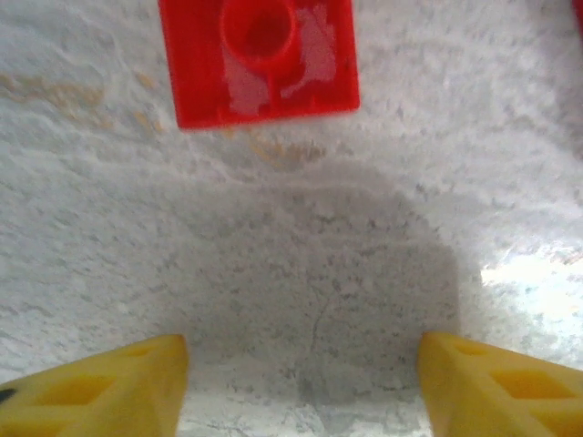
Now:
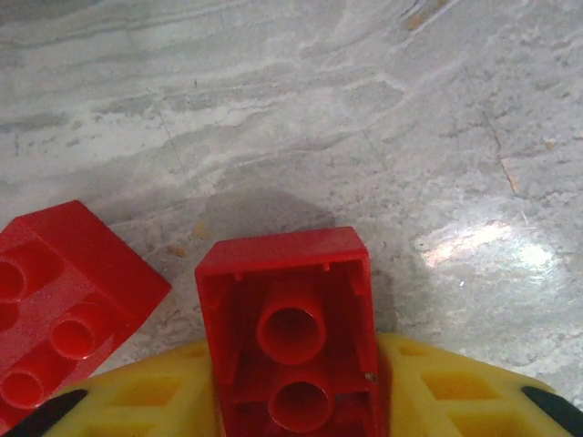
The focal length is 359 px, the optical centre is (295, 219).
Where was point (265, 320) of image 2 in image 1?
moved
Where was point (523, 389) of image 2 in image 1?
on the gripper
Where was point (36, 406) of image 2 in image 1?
on the gripper
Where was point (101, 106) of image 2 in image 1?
out of view
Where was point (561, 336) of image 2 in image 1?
out of view
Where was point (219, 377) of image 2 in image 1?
on the gripper
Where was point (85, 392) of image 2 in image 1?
on the gripper
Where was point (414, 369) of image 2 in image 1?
on the gripper
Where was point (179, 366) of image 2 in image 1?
on the gripper
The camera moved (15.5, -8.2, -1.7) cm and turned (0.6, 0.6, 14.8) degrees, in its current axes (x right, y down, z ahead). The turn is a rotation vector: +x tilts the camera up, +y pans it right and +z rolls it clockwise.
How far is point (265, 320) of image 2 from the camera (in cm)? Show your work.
Same point in image 1: it moved, so can't triangulate
Depth by eye ≈ 6.9 cm
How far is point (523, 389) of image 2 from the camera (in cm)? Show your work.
Same point in image 1: it moves with the camera, so can't triangulate
Depth by eye ≈ 6.1 cm
